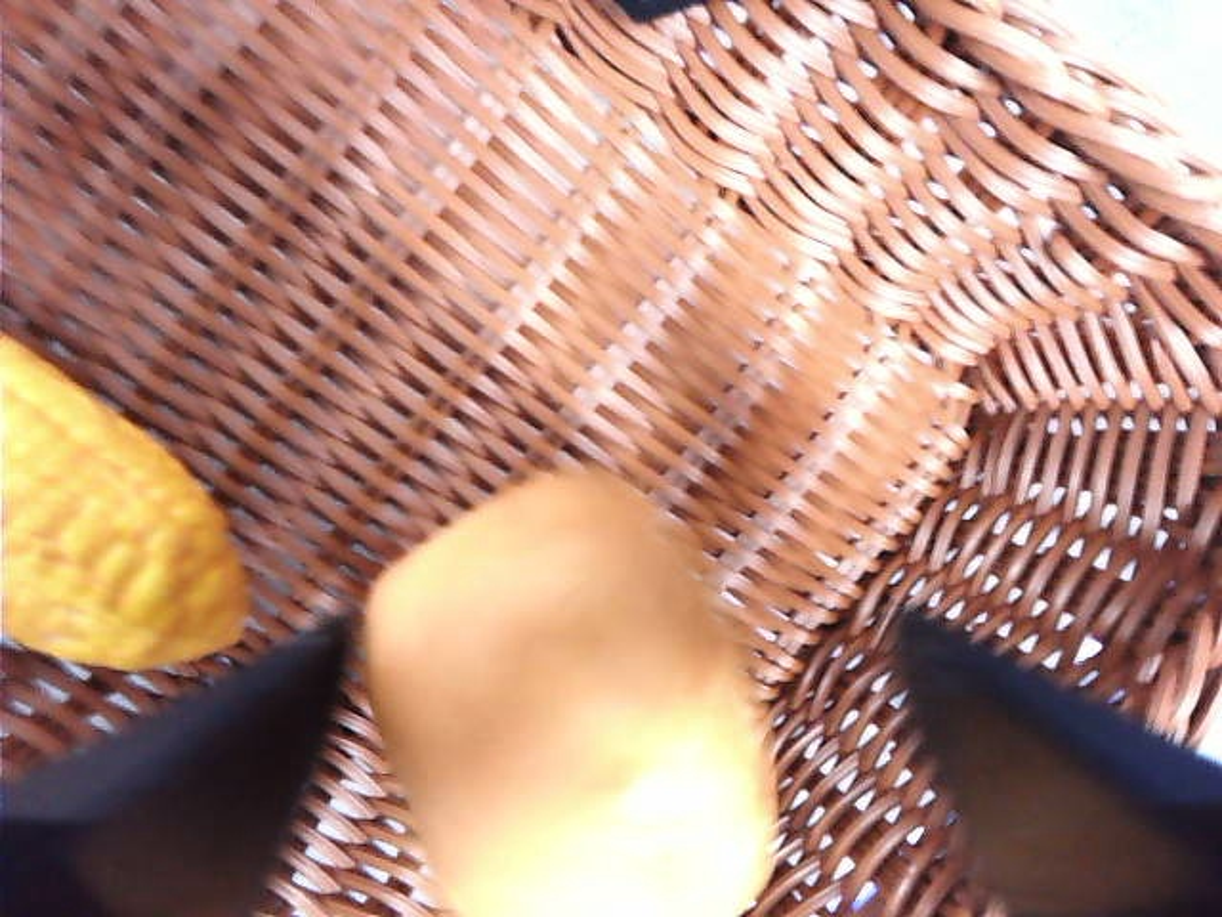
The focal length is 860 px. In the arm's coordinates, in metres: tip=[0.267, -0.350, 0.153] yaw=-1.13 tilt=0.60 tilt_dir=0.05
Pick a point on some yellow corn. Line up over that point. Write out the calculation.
Yellow corn: at (105, 518)
Spot straight below the gripper: (624, 635)
Error right in the image ≈ -0.081 m
Error up in the image ≈ 0.020 m
Image right, in the arm's axes = (cos(yaw), sin(yaw)) = (cos(-1.13), sin(-1.13)) = (0.427, -0.904)
Image up, in the arm's axes = (-sin(yaw), cos(yaw)) = (0.904, 0.427)
Move = error right × image right + error up × image up = -0.081 × (0.427, -0.904) + 0.020 × (0.904, 0.427) = (-0.017, 0.082) m
Goal = tip + move = (0.267, -0.350) + (-0.017, 0.082) = (0.250, -0.268) m
Length of the move = √((-0.017)² + 0.082²) = 0.084 m
Lined up before moving (within 0.02 m)? 0.084 ≥ 0.02, so no
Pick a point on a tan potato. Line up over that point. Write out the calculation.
Tan potato: at (575, 709)
Spot straight below the gripper: (624, 635)
Error right in the image ≈ -0.014 m
Error up in the image ≈ -0.008 m
Image right, in the arm's axes = (cos(yaw), sin(yaw)) = (cos(-1.13), sin(-1.13)) = (0.427, -0.904)
Image up, in the arm's axes = (-sin(yaw), cos(yaw)) = (0.904, 0.427)
Move = error right × image right + error up × image up = -0.014 × (0.427, -0.904) + (-0.008) × (0.904, 0.427) = (-0.013, 0.009) m
Goal = tip + move = (0.267, -0.350) + (-0.013, 0.009) = (0.254, -0.341) m
Length of the move = √((-0.013)² + 0.009²) = 0.016 m
Lined up before moving (within 0.02 m)? 0.016 < 0.02, so yes
